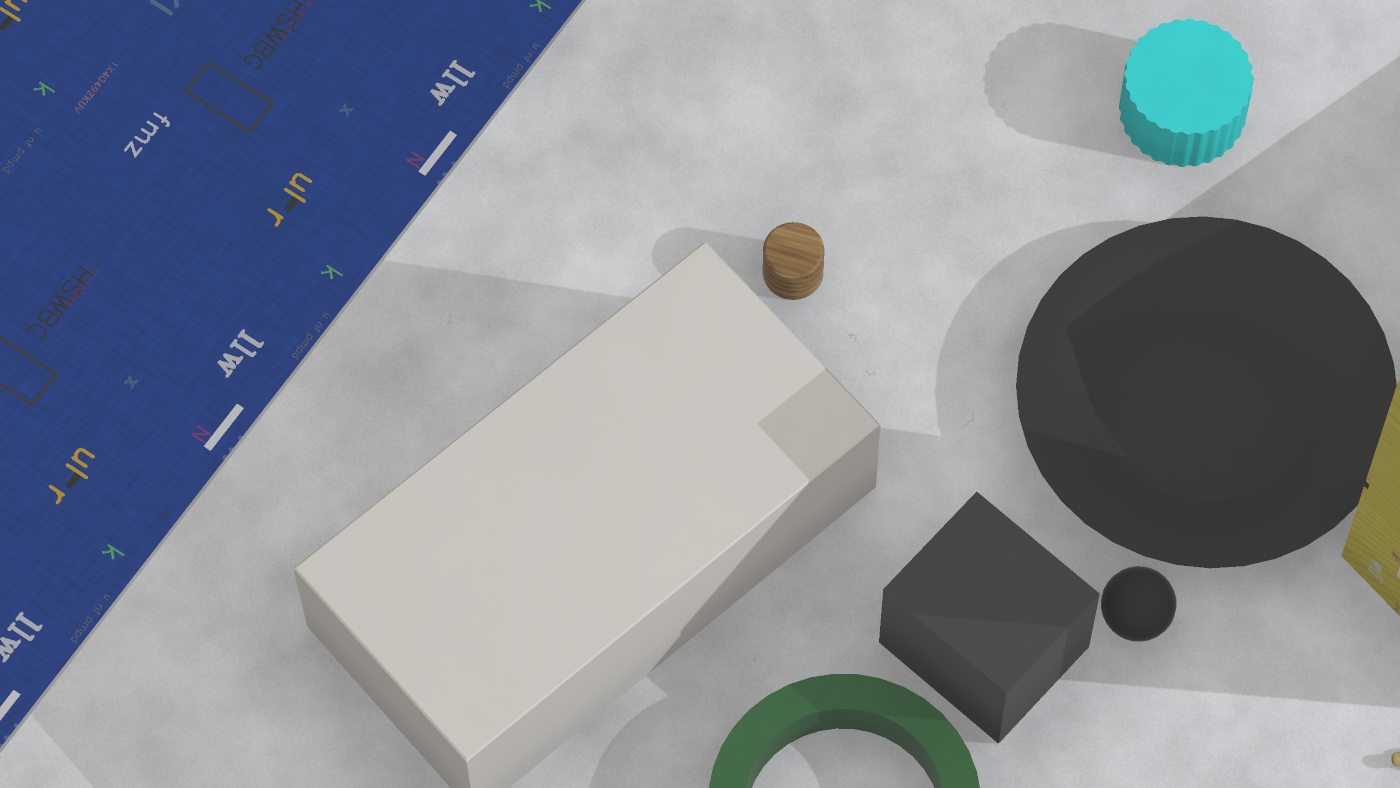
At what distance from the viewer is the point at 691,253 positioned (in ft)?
6.22

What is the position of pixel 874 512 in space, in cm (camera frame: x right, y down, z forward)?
(6.9, 4.7, 192.7)

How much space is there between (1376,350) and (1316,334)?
0.03 meters

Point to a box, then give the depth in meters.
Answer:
[590,525], 1.853 meters

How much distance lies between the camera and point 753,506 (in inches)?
73.07

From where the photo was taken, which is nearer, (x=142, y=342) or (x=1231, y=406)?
(x=1231, y=406)

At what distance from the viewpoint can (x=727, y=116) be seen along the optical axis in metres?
1.99

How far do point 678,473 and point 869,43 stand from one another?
240mm

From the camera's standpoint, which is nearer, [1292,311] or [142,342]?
[1292,311]

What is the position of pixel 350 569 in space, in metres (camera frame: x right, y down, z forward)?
(-0.133, 0.067, 1.847)

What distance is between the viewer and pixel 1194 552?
1902 mm

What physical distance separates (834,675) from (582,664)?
106mm

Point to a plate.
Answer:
[1205, 391]

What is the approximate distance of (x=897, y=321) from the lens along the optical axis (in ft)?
6.42

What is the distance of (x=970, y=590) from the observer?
185.0cm

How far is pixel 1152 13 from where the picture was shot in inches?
79.16

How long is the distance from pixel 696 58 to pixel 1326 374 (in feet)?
0.95

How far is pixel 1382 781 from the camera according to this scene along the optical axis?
1.88 meters

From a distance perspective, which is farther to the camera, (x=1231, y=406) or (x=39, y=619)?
(x=39, y=619)
